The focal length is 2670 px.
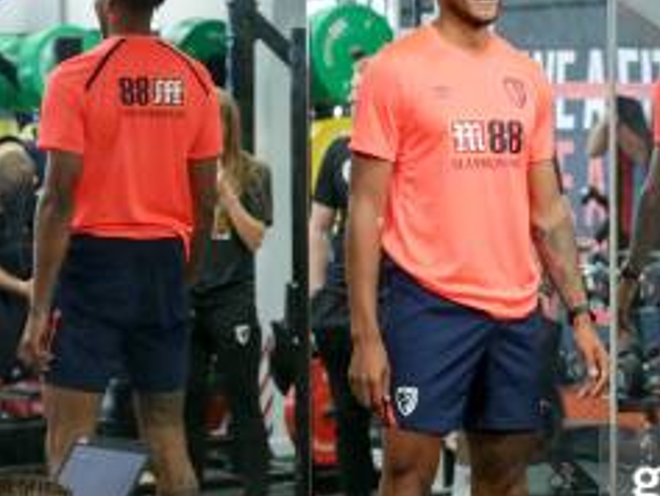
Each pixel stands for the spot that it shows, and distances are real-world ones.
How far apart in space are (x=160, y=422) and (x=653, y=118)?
146 centimetres

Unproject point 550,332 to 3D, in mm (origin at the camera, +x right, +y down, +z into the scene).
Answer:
(557, 215, 6733)

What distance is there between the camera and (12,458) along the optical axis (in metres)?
6.55

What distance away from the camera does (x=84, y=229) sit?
655cm

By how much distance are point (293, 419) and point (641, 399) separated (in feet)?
2.94

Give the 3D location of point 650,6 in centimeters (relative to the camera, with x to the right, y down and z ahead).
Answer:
(82, -62, 680)

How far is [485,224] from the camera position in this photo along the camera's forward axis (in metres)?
6.17

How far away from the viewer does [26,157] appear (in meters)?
6.50

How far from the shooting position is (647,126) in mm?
6775

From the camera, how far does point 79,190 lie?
6.54m

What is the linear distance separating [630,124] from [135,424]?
1474 millimetres

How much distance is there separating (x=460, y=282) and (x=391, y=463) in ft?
1.46

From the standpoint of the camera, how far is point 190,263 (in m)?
6.69

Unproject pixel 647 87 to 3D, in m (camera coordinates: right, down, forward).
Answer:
(0.81, -0.41, 6.78)

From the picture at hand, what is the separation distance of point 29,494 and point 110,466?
51.5 inches

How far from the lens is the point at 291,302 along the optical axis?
22.2 ft

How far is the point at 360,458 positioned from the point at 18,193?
1.12 metres

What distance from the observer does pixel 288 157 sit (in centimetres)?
674
